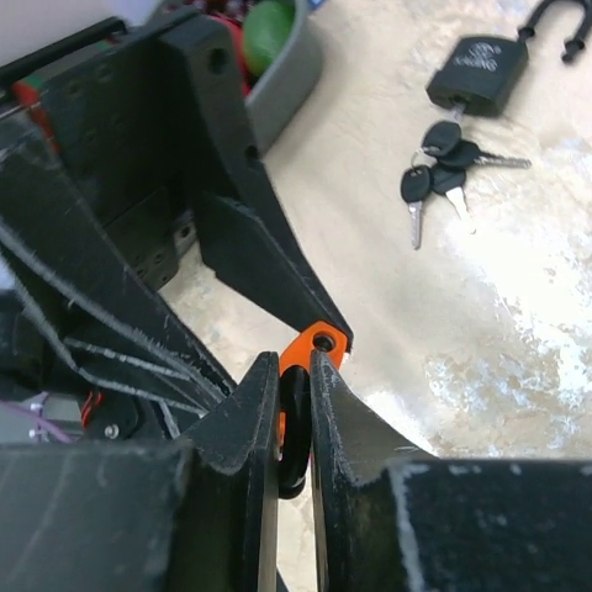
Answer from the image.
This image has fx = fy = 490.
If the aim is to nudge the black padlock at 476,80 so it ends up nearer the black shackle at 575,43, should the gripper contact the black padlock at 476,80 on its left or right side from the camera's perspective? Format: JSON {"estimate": "left"}
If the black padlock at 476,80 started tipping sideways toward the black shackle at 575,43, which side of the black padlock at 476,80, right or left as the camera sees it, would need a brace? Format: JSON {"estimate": "right"}
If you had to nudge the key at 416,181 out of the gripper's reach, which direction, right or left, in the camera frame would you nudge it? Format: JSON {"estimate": "right"}
